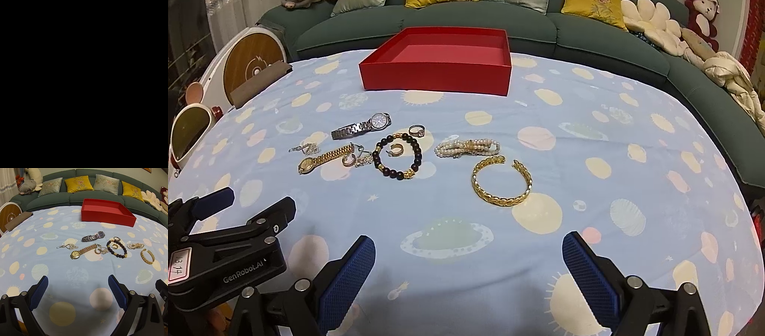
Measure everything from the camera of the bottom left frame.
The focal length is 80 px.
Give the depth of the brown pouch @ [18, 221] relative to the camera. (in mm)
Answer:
It's roughly 354 millimetres from the lens.
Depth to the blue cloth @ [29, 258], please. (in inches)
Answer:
Somewhere near 7.6 inches.
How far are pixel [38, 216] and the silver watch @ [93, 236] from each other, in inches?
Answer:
I'd say 14.4 inches.
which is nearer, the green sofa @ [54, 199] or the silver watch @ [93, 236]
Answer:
The silver watch, by the look of it.
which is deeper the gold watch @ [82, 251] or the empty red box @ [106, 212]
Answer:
The empty red box, by depth.
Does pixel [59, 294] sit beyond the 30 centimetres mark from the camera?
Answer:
No.
